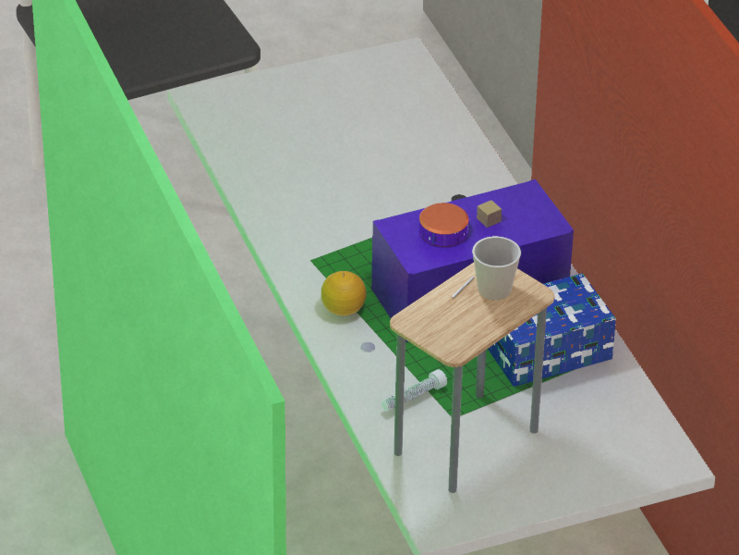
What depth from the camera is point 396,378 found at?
15.151ft

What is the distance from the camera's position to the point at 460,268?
192.14 inches

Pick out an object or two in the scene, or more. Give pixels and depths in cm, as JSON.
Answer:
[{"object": "bolt", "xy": [418, 388], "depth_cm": 481.9}, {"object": "cube", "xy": [489, 214], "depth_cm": 492.2}]

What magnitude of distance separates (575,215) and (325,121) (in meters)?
0.652

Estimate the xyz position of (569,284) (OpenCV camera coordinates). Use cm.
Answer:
(34.5, 1.2, 492.2)

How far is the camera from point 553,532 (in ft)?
18.951

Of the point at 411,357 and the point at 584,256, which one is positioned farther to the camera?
the point at 584,256

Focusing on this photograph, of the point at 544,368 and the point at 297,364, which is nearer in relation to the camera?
the point at 544,368

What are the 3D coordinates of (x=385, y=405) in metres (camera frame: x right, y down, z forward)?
(0.027, 0.215, 4.790)

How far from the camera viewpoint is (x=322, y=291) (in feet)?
16.296

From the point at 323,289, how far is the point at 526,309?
1.704 feet

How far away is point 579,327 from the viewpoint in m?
4.835

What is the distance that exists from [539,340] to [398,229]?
41.4 cm

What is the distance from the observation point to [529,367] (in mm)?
4845

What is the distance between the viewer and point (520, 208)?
16.347 ft

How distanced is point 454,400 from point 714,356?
0.911 m

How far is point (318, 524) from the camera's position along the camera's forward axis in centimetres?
578.5

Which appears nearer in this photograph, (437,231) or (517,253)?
(517,253)
